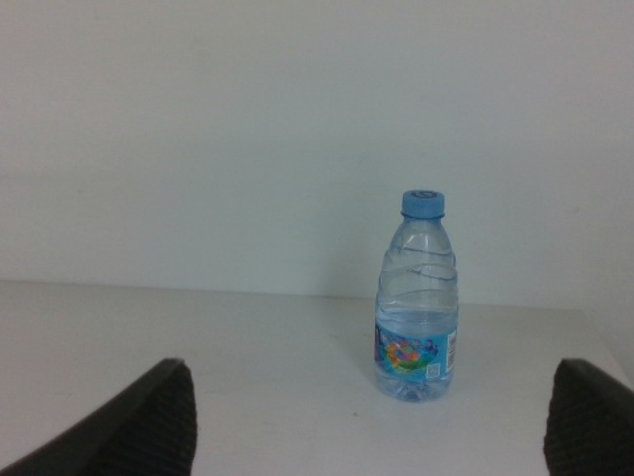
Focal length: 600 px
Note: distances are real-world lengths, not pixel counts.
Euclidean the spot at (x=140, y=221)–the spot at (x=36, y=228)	5 inches.
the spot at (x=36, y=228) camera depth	28 inches.
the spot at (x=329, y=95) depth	24 inches.
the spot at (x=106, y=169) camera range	26 inches.
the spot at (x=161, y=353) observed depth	22 inches.
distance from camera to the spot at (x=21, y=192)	27 inches.
